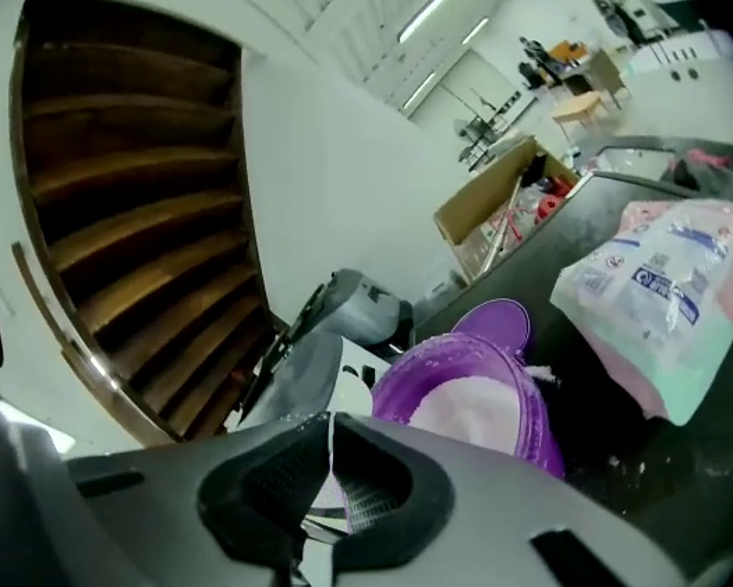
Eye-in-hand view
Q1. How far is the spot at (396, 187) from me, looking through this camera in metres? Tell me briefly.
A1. Its depth is about 1.283 m.

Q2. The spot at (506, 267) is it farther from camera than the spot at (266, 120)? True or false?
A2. false

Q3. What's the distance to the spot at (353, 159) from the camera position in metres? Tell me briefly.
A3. Looks like 1.201 m.

